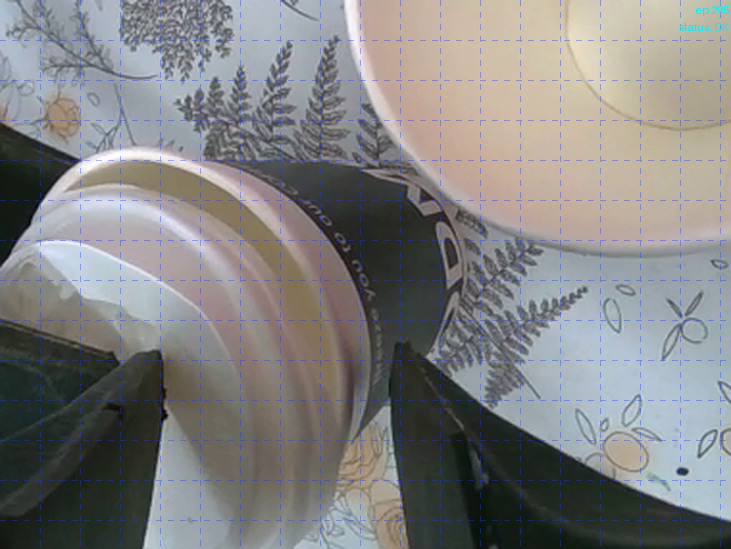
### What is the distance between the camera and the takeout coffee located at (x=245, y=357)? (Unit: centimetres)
13.2

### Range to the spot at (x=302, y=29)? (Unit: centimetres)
24.9

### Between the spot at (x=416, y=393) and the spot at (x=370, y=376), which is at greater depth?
spot at (x=370, y=376)

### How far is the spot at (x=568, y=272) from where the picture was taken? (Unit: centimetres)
22.7

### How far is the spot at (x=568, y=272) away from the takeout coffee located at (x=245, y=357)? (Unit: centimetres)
12.4

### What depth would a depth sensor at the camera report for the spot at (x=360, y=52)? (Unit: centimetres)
12.4

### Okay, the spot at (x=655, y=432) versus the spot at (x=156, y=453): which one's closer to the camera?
spot at (x=156, y=453)

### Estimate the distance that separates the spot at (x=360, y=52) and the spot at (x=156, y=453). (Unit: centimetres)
8.2

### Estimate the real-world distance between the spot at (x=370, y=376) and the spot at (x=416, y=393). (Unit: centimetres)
3.2

